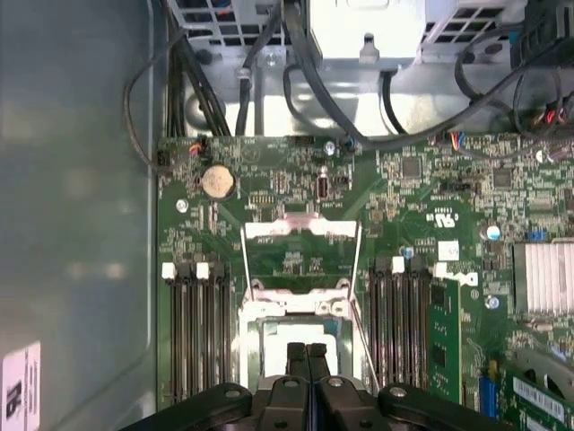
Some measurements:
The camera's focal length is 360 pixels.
What is the depth value of the green board at (421, 189) (mm)? Answer in JSON.

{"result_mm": 225}

i need the depth for the surface at (398, 104)
I need it in mm. Answer in JSON.

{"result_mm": 240}

What's the distance from my viewpoint to the surface at (173, 48) (mm)? Answer in JSON.

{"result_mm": 243}

Is the surface at (155, 86) less than 140 mm out from the lens? Answer in JSON.

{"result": false}

does the surface at (106, 233) exceed 90 mm in distance from the camera
Answer in JSON.

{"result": true}

Which of the surface at (247, 205) and the surface at (81, 109) is at the greater distance from the camera? Answer in JSON.

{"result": "surface at (247, 205)"}

What's the distance to the surface at (202, 78) from the camera position (mm)? Answer in JSON.

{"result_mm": 237}

I'd like to know the distance between the surface at (202, 78) and the green board at (421, 189). I need it in mm. Answer in JSON.

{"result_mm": 161}

